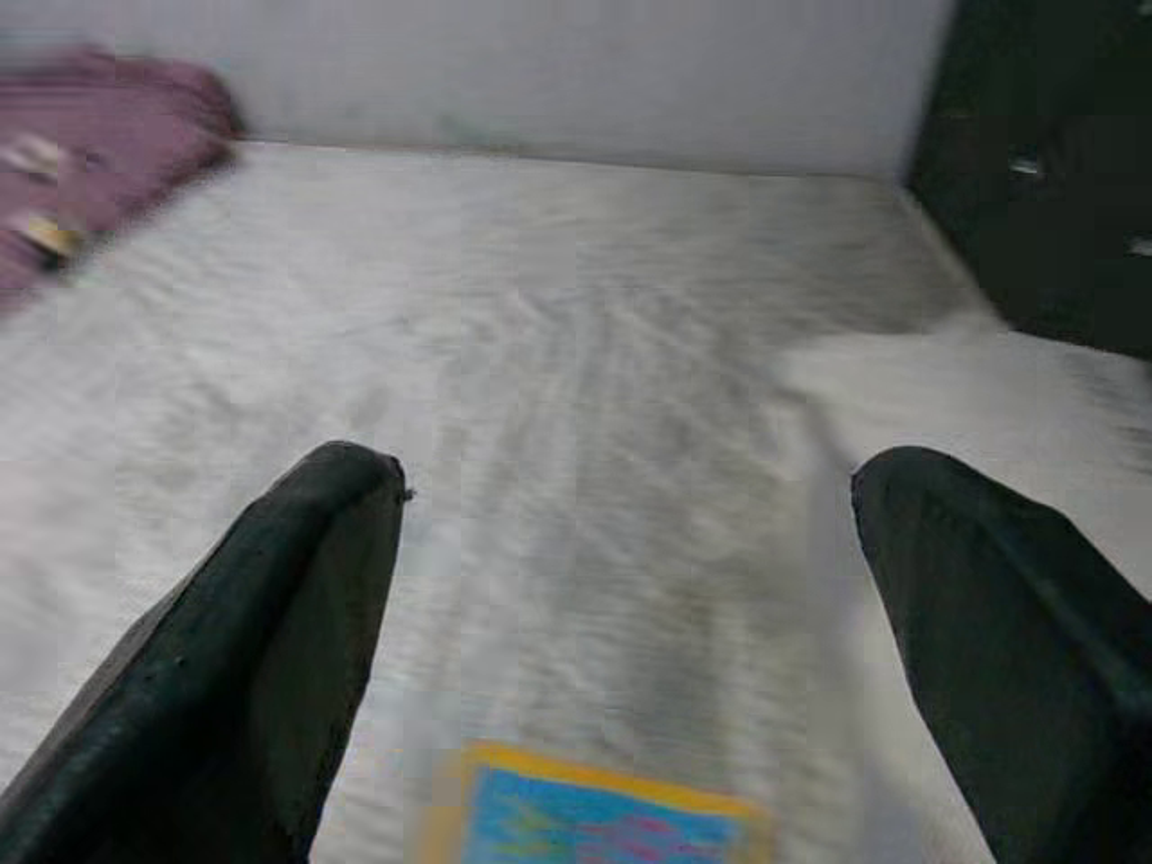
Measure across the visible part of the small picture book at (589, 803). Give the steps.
True span ≈ 19.3 cm
Edge pixels: (434, 803), (751, 803)
Apparent span = 751 - 434 = 317 px
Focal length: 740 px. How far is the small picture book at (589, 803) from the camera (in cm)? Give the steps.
Distance = focal length · true span / apparent span = 740 · 19.3 / 317 = 45.1 cm
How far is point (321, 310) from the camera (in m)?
0.92
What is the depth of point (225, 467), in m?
0.68
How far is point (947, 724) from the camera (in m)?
0.08
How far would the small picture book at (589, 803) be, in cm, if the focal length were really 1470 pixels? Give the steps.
Distance = focal length · true span / apparent span = 1470 · 19.3 / 317 = 89.5 cm
